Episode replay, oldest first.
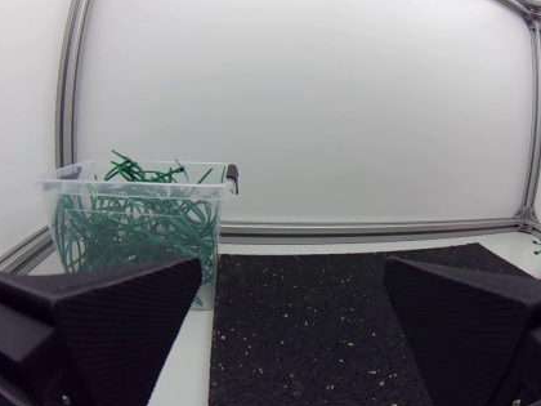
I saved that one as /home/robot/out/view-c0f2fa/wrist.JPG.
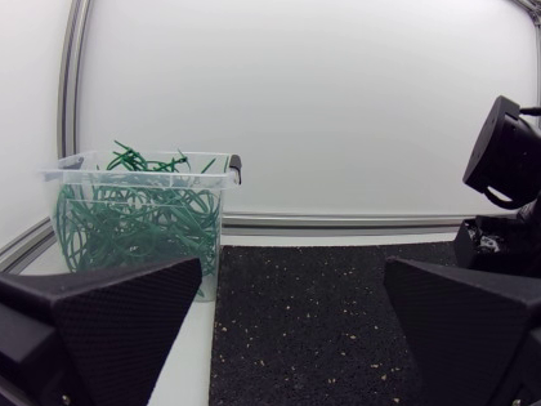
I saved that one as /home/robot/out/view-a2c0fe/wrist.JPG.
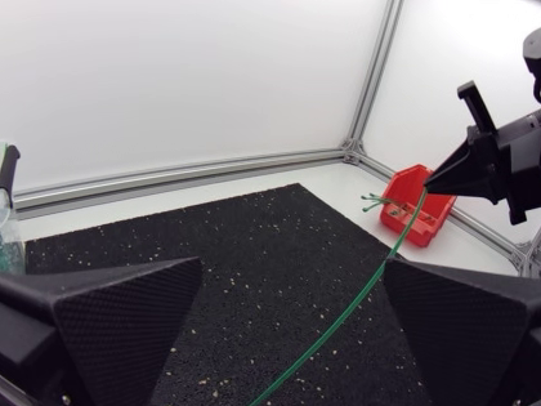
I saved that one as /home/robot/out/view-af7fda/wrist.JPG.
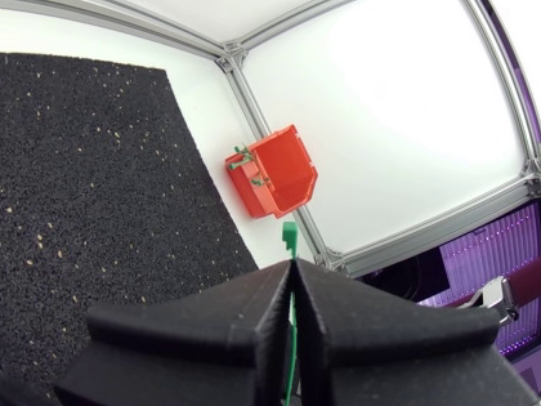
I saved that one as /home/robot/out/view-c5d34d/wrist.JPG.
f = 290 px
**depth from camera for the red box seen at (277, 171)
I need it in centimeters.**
73.4 cm.

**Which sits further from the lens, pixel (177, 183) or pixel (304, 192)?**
Pixel (304, 192).

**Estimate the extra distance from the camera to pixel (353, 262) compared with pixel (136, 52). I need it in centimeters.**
44.3 cm.

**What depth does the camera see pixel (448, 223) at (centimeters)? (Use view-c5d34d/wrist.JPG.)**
74.3 cm.

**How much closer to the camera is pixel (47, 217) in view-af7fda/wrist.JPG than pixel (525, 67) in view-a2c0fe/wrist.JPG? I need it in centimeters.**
17.8 cm.

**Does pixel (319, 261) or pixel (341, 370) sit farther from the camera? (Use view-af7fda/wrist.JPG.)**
Pixel (319, 261).

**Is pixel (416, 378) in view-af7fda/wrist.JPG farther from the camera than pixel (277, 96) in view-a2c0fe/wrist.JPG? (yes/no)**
No.

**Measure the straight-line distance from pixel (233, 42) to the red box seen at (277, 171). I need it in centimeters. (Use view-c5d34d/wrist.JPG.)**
39.0 cm.

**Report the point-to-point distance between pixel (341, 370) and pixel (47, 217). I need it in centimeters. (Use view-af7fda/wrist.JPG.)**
51.9 cm.

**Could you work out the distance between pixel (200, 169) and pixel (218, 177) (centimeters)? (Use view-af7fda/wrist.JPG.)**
5.3 cm.

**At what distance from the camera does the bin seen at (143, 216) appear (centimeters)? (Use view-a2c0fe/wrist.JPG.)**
32.2 cm.

